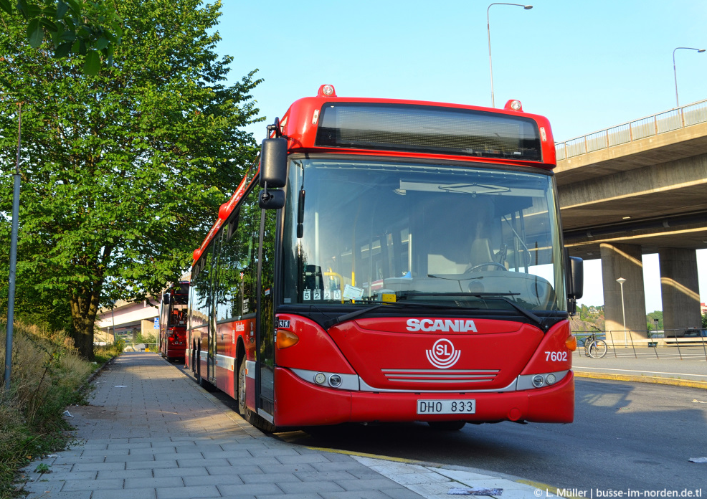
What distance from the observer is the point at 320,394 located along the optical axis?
21.7 feet

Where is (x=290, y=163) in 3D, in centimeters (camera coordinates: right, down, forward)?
(-66, -89, 725)

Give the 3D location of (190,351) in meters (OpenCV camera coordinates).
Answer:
(-4.43, 2.78, 18.97)

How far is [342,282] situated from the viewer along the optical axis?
687 cm

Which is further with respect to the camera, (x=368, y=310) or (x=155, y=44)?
(x=155, y=44)

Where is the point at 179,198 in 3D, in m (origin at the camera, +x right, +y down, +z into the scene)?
(-5.43, -1.58, 21.78)

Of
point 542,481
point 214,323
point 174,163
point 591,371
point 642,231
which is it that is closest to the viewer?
point 542,481

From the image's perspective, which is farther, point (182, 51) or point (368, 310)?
point (182, 51)

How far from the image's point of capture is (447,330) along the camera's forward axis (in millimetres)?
6799

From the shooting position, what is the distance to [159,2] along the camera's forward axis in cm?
2477

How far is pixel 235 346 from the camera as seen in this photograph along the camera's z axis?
962 centimetres

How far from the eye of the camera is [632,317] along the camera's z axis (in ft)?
148

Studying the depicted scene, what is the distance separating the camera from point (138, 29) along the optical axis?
78.8 ft

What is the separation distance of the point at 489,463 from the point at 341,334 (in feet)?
6.58

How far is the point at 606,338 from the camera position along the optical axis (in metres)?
43.3

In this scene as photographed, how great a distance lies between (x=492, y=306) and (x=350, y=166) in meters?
2.02

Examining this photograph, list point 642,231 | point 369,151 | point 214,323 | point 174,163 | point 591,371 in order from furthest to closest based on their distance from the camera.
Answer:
point 642,231 > point 174,163 > point 591,371 > point 214,323 > point 369,151

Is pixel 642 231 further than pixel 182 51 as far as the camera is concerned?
Yes

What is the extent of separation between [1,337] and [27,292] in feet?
42.7

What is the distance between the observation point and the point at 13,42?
22.4 metres

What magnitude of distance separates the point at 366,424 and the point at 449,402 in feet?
2.72

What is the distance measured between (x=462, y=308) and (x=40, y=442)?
14.4ft

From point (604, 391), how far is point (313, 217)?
10.1 meters
